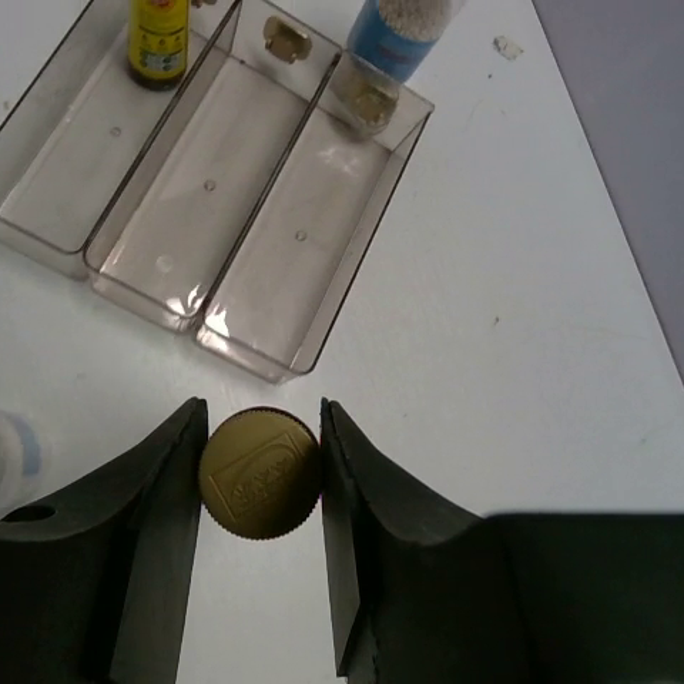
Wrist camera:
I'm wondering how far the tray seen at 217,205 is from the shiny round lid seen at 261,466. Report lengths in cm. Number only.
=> 33.0
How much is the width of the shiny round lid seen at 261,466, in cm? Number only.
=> 2.6
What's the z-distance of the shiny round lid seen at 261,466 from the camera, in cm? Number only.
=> 12.2
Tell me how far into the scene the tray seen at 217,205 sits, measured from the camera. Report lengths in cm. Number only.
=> 42.0
